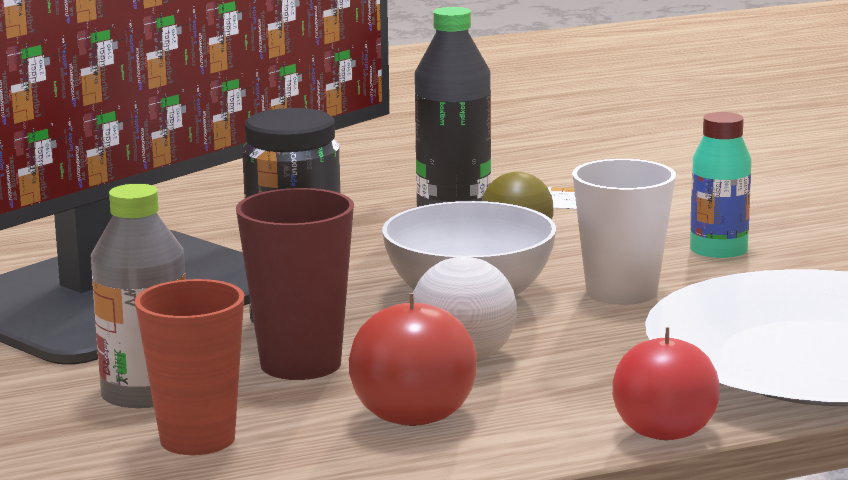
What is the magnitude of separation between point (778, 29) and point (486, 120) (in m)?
0.724

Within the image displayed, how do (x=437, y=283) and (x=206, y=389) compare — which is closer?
(x=206, y=389)

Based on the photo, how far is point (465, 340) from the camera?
4.012ft

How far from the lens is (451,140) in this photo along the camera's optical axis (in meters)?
1.598

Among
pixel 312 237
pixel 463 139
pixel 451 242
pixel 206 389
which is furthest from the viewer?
pixel 463 139

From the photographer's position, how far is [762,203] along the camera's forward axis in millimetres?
1646

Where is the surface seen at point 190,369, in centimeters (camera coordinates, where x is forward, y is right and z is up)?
(117.9, -13.8, -7.6)

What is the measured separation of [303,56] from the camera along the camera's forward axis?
1.542 meters

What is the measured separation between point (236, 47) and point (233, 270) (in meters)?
0.166

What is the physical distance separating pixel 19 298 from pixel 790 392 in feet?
1.804

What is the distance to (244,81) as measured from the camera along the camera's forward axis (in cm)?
150.2

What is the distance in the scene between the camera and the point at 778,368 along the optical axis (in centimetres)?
130.7

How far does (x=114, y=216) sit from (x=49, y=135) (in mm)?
150

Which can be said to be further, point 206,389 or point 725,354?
point 725,354

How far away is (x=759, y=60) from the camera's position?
209.8cm

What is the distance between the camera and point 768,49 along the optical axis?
2143 millimetres

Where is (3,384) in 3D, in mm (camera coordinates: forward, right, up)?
(1311, -276, -95)
